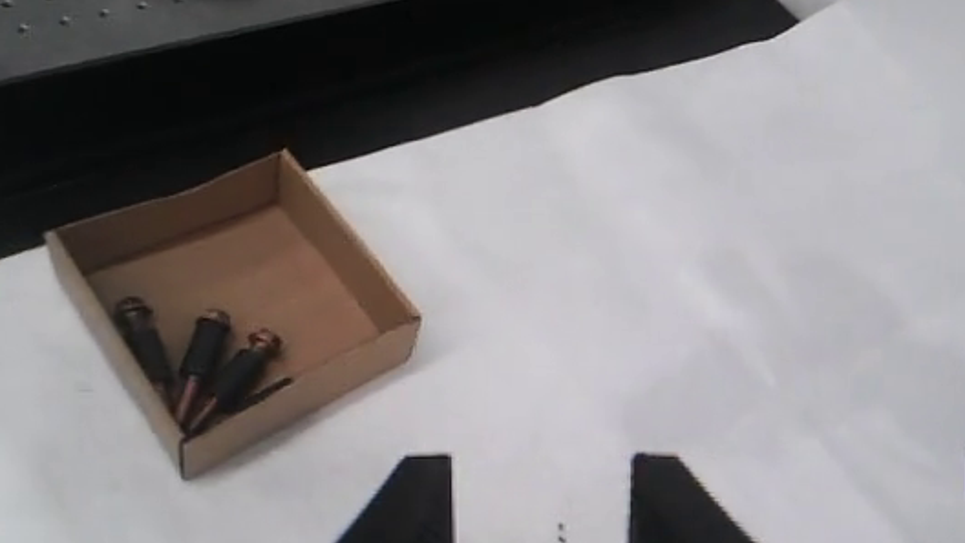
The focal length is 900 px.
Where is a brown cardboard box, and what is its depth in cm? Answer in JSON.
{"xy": [249, 244], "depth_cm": 57.7}
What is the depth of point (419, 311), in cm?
52.8
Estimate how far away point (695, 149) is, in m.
0.739
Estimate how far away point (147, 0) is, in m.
0.597
